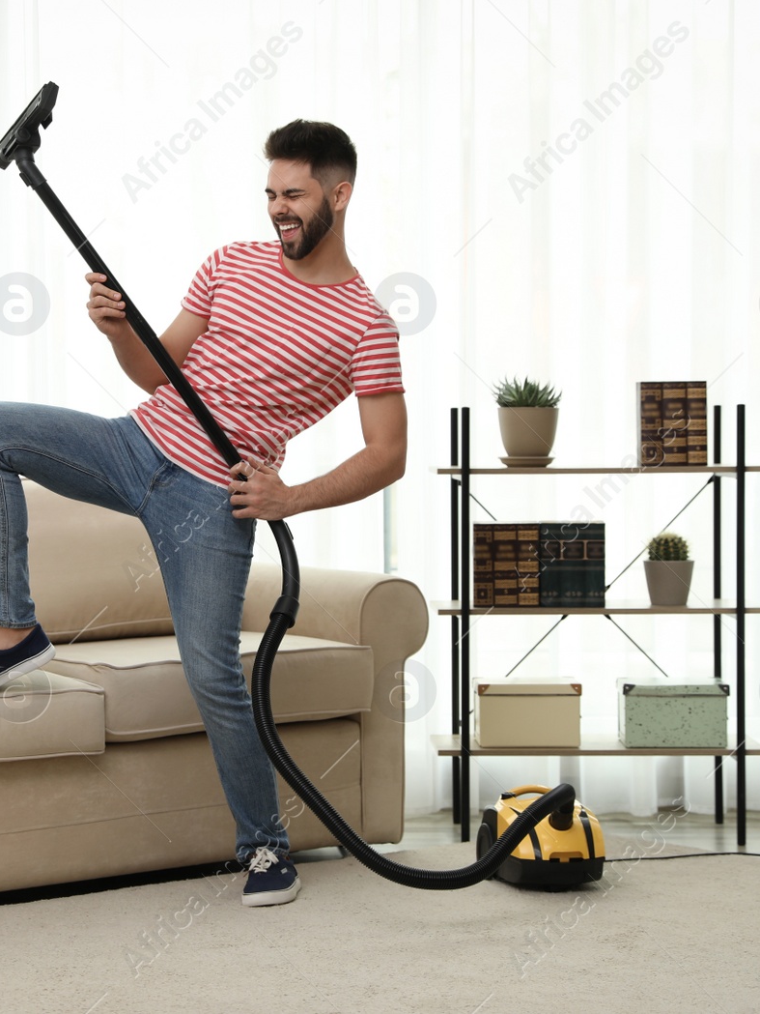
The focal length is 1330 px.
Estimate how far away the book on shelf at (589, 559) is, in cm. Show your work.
Edges: (585, 523), (585, 606)
Physical size ≈ 21.4 cm
Size in the image = 606 - 523 = 83 px
Depth = focal length · physical size / size in the image = 1330 · 21.4 / 83 = 342.9 cm
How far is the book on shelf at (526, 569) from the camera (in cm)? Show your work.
Edges: (527, 523), (528, 605)
Physical size ≈ 21.3 cm
Size in the image = √((528 - 527)² + (605 - 523)²) = 82 px
Depth = focal length · physical size / size in the image = 1330 · 21.3 / 82 = 345.5 cm
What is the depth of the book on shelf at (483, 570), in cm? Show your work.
Edges: (483, 523), (483, 607)
Physical size ≈ 21.6 cm
Size in the image = 607 - 523 = 84 px
Depth = focal length · physical size / size in the image = 1330 · 21.6 / 84 = 342.0 cm
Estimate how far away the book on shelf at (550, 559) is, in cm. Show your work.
Edges: (551, 523), (550, 606)
Physical size ≈ 21.4 cm
Size in the image = √((551 - 550)² + (606 - 523)²) = 83 px
Depth = focal length · physical size / size in the image = 1330 · 21.4 / 83 = 342.9 cm
